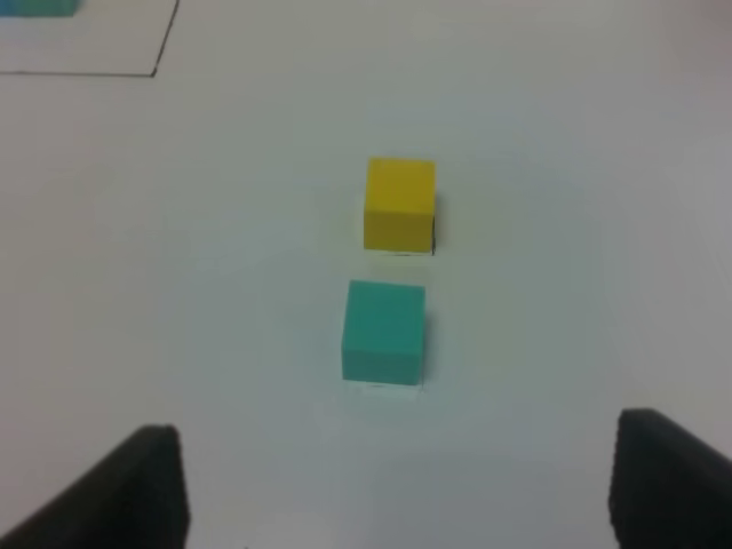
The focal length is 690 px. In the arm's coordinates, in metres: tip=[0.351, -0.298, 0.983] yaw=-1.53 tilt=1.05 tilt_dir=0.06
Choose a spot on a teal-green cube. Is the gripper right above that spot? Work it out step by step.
Teal-green cube: at (384, 331)
Where the gripper would land: below the picture
Gap right in the picture ~ 0.009 m
Gap up in the picture ~ 0.142 m
Picture right, in the arm's axes = (cos(yaw), sin(yaw)) = (cos(-1.53), sin(-1.53)) = (0.041, -0.999)
Picture up, in the arm's axes = (-sin(yaw), cos(yaw)) = (0.999, 0.041)
Move = gap right * picture right + gap up * picture up = 0.009 * (0.041, -0.999) + 0.142 * (0.999, 0.041) = (0.142, -0.003) m
Goal = tip + move = (0.351, -0.298) + (0.142, -0.003) = (0.493, -0.301) m
Distance to move = sqrt(0.142**2 + (-0.003)**2) = 0.142 m
Lined up (within 0.02 m)? 0.142 >= 0.02, so no
